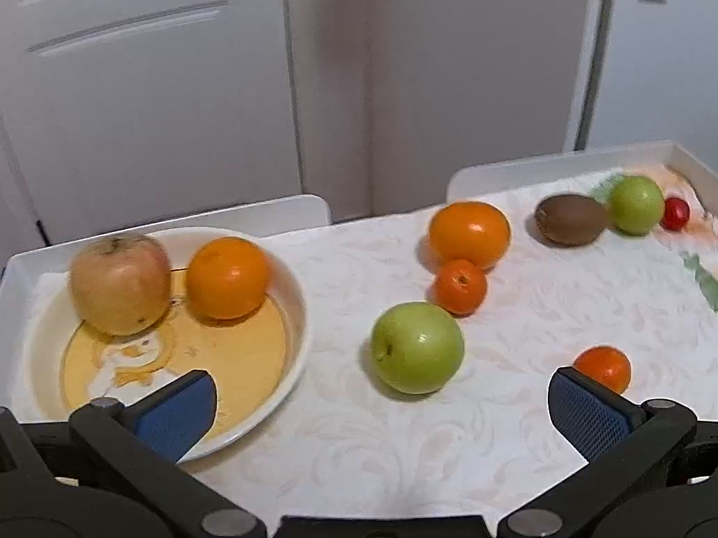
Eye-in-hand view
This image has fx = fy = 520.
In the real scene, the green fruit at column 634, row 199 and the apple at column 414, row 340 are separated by 250 millimetres, point to point.
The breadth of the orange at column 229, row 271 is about 56 millimetres.
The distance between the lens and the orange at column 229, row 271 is 323 millimetres.
